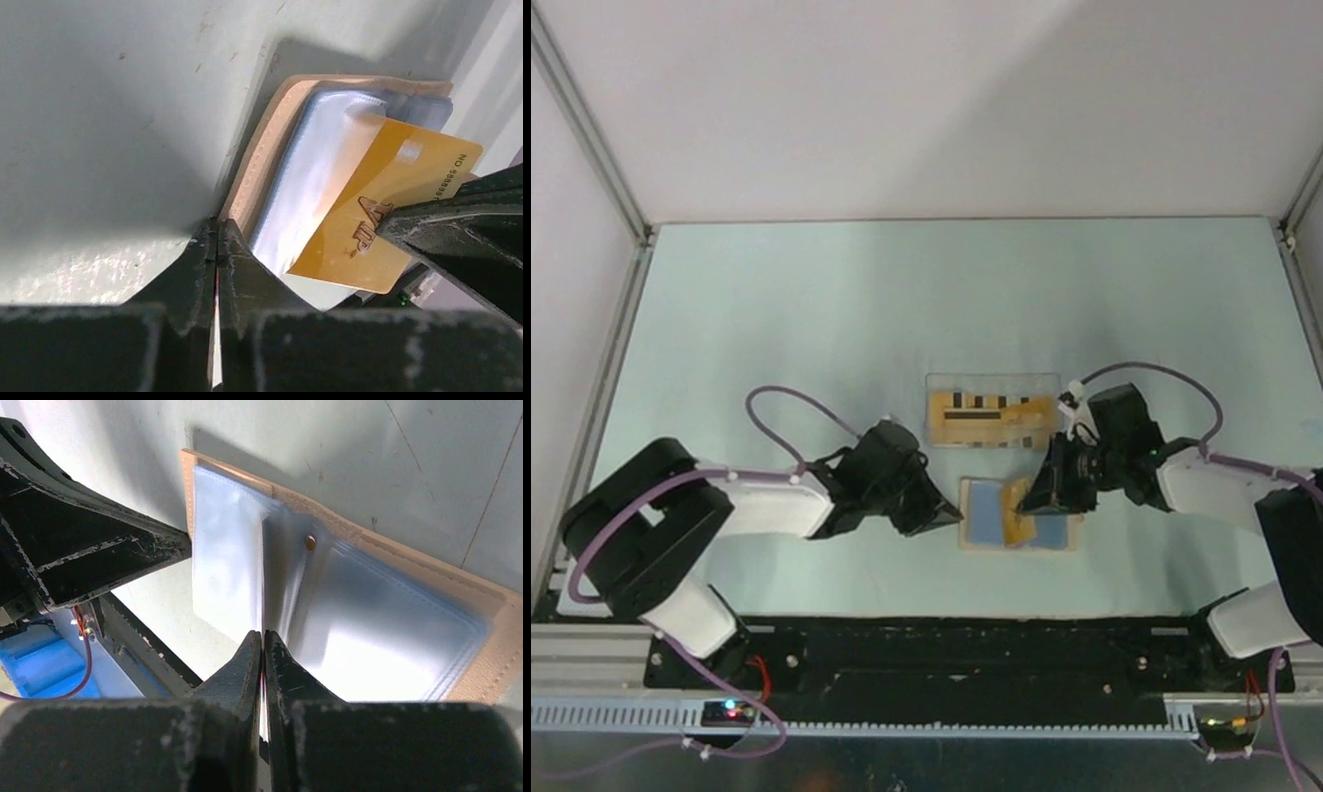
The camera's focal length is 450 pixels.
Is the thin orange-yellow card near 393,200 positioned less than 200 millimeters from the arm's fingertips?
yes
